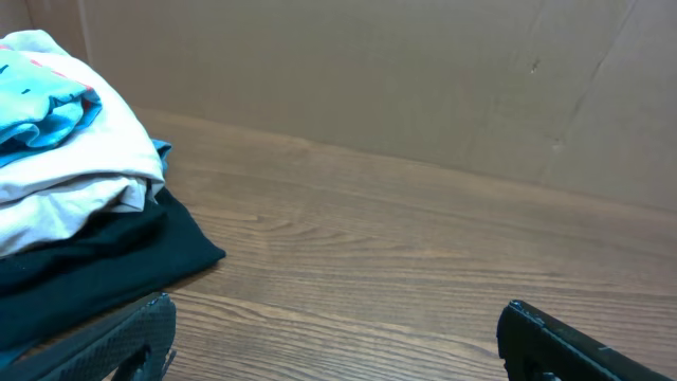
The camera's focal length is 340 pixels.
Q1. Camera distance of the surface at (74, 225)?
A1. Approximately 9.3 inches

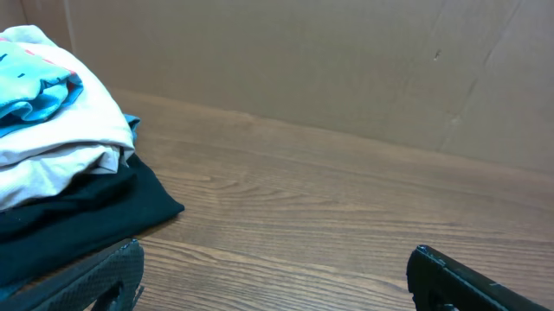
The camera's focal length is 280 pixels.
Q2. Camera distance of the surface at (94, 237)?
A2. Approximately 10.0 inches

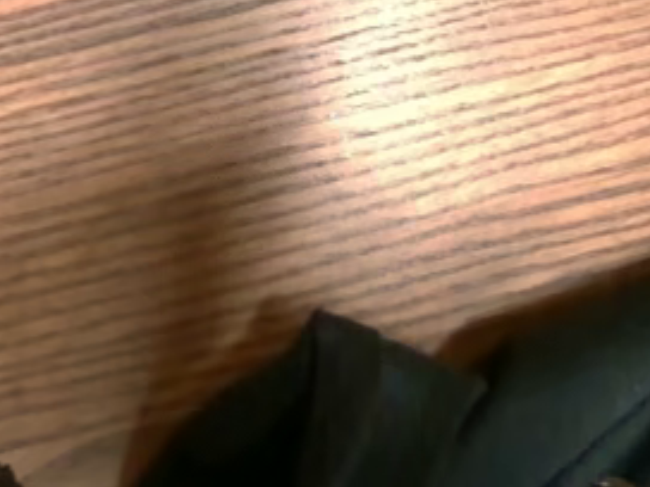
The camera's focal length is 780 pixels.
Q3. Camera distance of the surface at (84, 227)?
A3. Approximately 6.6 inches

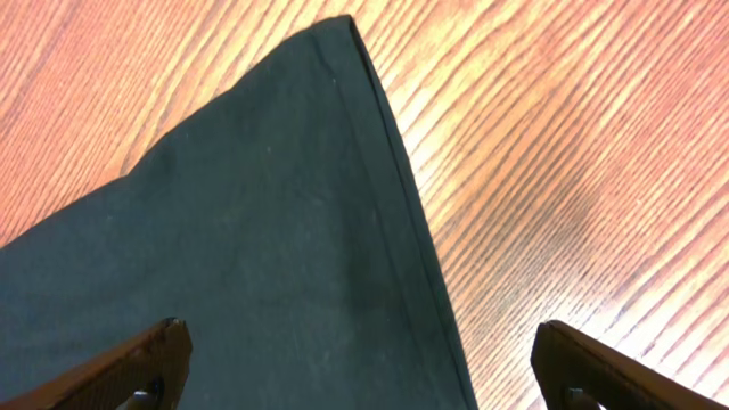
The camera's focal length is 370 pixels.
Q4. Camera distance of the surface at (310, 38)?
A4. Approximately 8.4 inches

